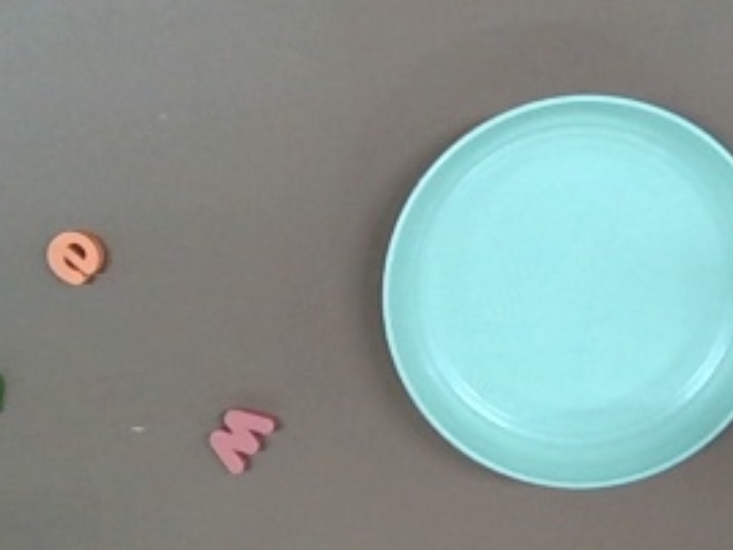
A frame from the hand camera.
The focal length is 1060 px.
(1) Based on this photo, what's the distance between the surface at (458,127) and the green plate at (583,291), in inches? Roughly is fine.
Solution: 4
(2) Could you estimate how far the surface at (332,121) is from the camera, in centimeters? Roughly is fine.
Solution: 53
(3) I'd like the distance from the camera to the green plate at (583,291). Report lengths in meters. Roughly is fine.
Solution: 0.53
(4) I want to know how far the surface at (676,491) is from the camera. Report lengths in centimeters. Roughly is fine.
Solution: 55
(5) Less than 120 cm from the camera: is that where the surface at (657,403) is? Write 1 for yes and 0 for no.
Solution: 1
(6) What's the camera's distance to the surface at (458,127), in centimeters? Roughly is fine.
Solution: 53
